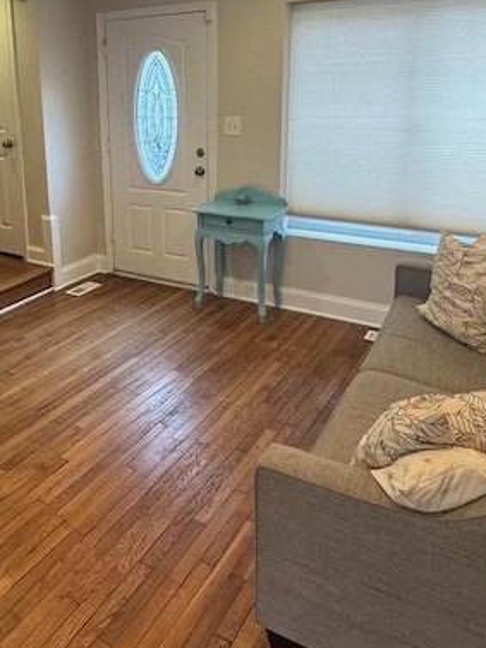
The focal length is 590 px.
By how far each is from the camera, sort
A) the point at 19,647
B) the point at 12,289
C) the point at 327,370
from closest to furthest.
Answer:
the point at 19,647
the point at 327,370
the point at 12,289

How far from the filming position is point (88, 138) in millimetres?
4489

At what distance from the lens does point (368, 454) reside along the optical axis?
161 centimetres

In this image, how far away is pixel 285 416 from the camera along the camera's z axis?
302 centimetres

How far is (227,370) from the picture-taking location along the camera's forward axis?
11.3 feet

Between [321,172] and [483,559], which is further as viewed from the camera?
[321,172]

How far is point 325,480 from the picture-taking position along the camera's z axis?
60.8 inches

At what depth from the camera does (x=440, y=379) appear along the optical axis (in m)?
2.43

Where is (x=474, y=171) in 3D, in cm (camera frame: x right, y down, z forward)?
(132, -93, 357)

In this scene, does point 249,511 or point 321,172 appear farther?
point 321,172

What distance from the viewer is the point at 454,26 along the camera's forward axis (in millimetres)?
3341

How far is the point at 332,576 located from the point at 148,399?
5.43 ft

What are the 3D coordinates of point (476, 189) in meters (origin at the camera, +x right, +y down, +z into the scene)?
(1.33, -0.82, 3.60)

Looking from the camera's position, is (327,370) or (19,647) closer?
(19,647)

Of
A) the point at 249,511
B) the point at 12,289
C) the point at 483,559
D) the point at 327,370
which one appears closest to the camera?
the point at 483,559

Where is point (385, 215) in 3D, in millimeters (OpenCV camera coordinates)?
(882, -732, 3890)

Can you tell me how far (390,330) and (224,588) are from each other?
129 centimetres

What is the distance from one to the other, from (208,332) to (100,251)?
1.57 meters

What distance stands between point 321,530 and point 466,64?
289 centimetres

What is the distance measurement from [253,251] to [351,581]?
2925 mm

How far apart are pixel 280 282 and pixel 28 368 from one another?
6.05 feet

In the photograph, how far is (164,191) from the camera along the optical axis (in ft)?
14.7

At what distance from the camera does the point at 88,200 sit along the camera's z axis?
465 centimetres
